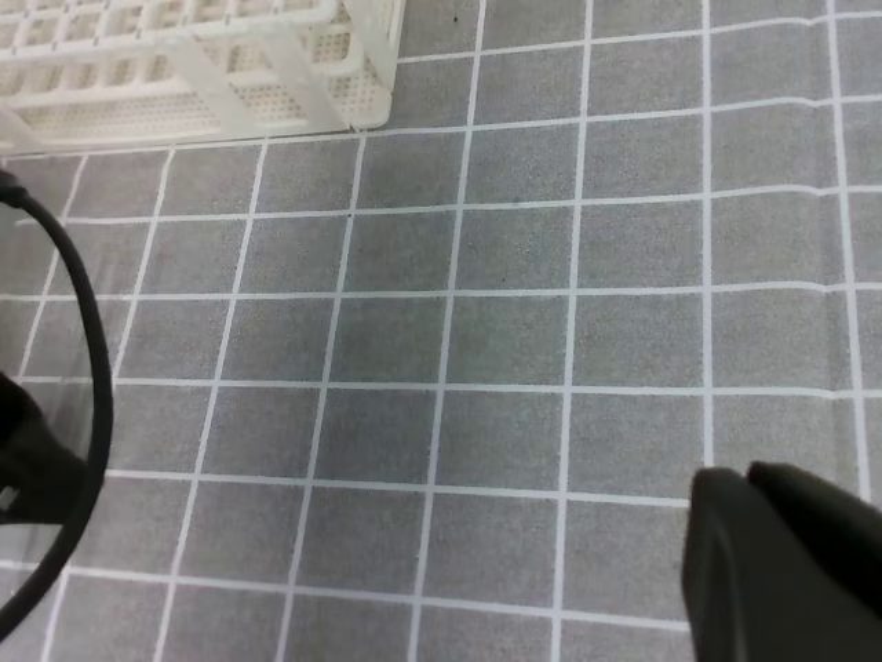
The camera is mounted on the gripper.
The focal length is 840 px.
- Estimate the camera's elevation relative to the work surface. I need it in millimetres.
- About 281 millimetres.
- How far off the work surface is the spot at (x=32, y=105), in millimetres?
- About 24 millimetres.
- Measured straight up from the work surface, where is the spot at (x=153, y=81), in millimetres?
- About 24 millimetres.
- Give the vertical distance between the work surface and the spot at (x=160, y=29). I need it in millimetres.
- About 59 millimetres.
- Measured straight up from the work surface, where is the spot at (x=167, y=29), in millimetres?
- About 59 millimetres.
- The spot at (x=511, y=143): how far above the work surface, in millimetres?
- About 0 millimetres.
